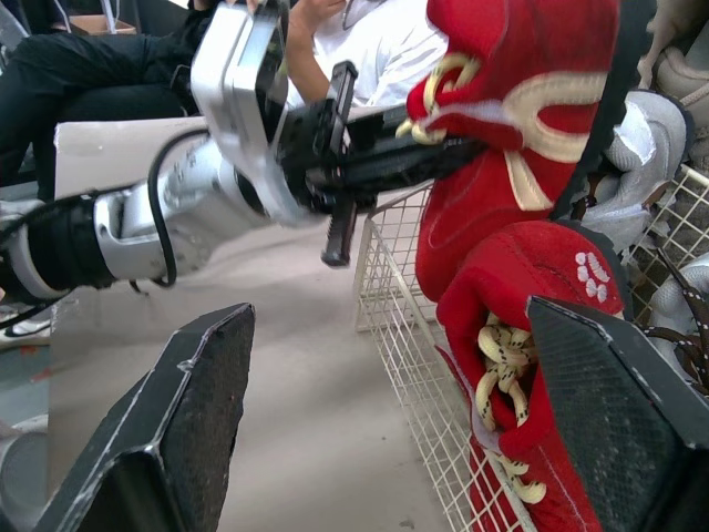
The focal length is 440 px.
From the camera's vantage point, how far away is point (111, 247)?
10.63 inches

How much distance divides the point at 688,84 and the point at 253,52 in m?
0.205

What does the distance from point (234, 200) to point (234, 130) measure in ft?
0.230

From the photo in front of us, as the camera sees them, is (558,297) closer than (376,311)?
Yes

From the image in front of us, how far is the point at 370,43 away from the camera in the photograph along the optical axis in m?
0.877

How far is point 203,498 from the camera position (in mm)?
68

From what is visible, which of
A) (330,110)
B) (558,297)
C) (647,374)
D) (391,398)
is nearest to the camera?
(647,374)

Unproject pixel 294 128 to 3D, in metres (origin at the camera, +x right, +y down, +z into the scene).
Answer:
(-0.030, -0.069, 0.214)

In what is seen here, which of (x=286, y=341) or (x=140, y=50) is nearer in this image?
(x=286, y=341)

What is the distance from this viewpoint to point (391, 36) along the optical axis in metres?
0.860

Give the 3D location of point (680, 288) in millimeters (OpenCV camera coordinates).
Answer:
(121, 8, 157)

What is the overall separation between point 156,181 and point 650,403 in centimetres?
27.6

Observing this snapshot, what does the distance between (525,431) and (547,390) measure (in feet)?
0.179

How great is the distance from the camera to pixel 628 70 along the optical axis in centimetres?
14.7

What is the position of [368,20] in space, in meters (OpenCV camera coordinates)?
(0.029, -0.507, 0.879)

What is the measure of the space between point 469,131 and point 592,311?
108 millimetres

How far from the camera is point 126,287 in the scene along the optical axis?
1.134ft

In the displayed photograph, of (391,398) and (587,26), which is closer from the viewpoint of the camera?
(587,26)

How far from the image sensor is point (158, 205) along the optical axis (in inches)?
10.26

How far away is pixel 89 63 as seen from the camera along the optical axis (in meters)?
1.010

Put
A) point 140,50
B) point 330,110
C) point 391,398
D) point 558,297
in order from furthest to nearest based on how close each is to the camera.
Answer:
point 140,50, point 391,398, point 330,110, point 558,297

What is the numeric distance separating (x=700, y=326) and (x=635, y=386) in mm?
118

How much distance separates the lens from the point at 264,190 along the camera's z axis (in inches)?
8.55
